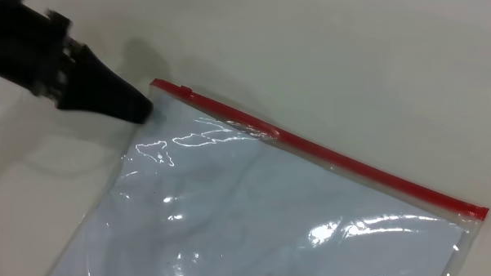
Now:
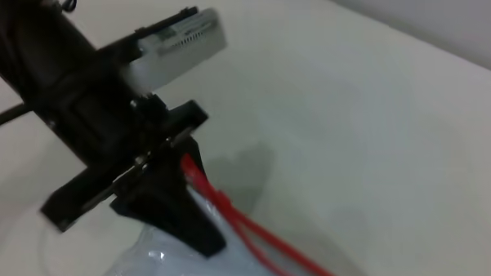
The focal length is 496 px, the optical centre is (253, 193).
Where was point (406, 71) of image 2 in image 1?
out of view
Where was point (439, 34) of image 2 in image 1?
out of view
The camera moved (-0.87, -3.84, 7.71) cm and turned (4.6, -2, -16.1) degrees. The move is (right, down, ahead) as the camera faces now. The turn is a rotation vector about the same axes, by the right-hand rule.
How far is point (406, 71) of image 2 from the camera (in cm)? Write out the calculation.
Same point in image 1: out of view, so can't triangulate
Depth by eye ≈ 42.7 cm
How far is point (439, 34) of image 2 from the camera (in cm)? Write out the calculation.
Same point in image 1: out of view, so can't triangulate
Depth by eye ≈ 48.3 cm
